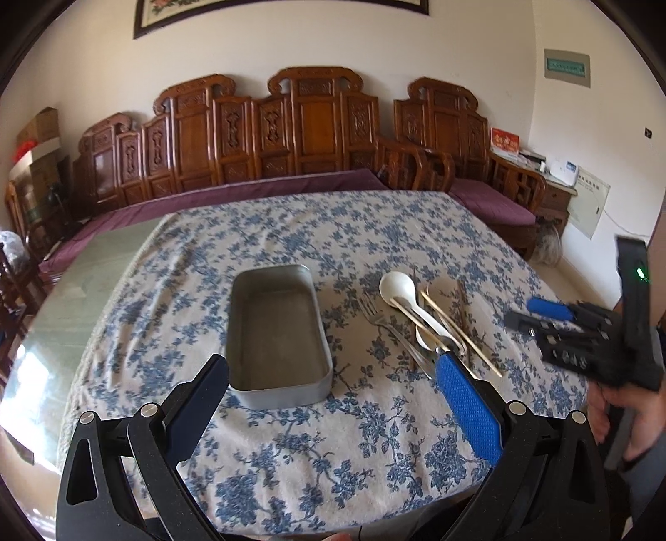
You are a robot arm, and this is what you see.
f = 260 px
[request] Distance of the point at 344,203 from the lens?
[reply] 723 millimetres
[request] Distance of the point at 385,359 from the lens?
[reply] 332 millimetres
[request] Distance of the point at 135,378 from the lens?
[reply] 281 millimetres
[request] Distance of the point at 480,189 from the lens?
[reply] 1227 millimetres
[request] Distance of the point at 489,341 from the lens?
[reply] 347 millimetres
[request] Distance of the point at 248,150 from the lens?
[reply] 1211 millimetres
